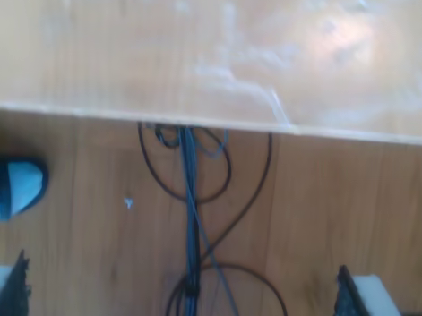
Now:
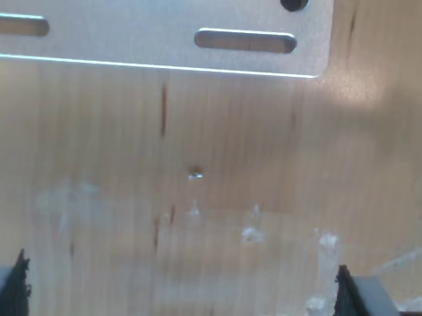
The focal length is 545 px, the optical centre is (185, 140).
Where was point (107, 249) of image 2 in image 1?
[92, 16]
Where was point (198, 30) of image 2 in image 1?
out of view
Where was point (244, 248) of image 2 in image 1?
[177, 15]
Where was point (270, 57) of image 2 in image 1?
out of view
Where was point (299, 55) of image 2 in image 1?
out of view
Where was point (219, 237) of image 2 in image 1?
[162, 8]
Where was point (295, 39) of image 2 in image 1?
out of view
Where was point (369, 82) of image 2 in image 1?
out of view
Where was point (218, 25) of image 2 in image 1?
out of view
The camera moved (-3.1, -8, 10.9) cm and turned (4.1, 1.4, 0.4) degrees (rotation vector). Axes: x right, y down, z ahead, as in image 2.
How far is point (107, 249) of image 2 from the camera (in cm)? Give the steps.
Same point in image 1: (92, 16)
Lens distortion: small
With the camera's turn undone = (92, 16) rotated by (-4.1, -1.4, -0.4) degrees = (79, 57)
Disparity in y = 57 - 249 = -192 px
Pixels from centre = 57 - 140 = -83 px
Depth = (focal length * move down - pixels from centre * move ahead) / disparity = (545 * (-8) - (-83) * 10.9) / (-192) = (-4360 - (-904.7)) / (-192) = -3455.3 / (-192) = 18.0 cm
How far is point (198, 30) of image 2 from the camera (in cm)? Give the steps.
Same point in image 1: out of view, so can't triangulate
Estimated depth ~ 16.8 cm
